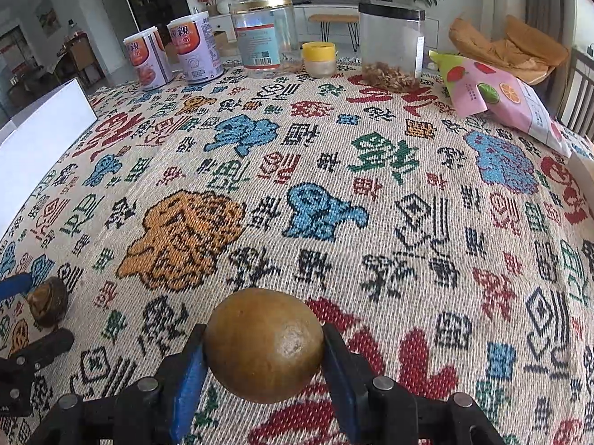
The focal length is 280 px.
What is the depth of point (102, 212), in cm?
23.5
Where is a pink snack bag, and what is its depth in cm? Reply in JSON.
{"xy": [458, 72], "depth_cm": 21.1}
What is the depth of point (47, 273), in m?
0.209
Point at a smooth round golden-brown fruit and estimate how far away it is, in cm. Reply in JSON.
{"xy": [263, 339], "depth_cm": 9.3}
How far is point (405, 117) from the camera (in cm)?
23.8
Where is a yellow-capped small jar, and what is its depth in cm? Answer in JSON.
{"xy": [320, 55], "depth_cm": 28.9}
